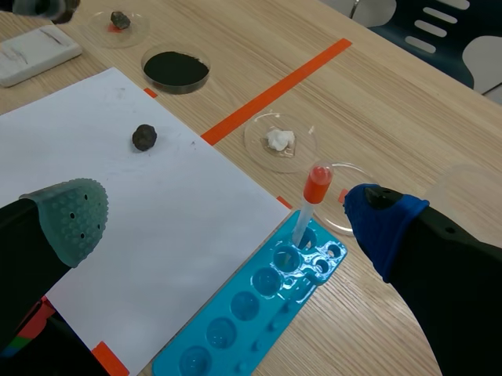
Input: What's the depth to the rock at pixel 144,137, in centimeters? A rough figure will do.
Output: About 33 centimeters.
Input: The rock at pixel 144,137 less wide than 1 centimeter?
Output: No.
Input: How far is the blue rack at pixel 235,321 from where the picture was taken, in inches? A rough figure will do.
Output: About 10 inches.
